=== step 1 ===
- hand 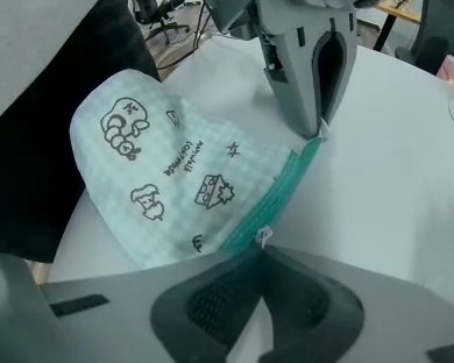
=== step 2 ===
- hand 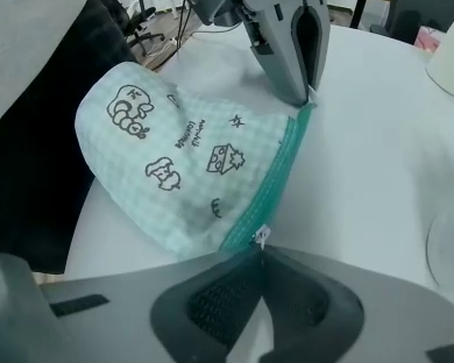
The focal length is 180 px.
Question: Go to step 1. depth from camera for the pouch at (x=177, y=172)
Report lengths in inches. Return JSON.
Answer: {"answer_in": 5.0}

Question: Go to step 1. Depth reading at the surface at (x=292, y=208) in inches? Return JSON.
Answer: {"answer_in": 5.5}

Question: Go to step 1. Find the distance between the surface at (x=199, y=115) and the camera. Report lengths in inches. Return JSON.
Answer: {"answer_in": 6.3}

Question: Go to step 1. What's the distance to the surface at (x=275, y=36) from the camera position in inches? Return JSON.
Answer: {"answer_in": 3.2}

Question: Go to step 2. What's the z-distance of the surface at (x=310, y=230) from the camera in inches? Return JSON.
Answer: {"answer_in": 4.9}

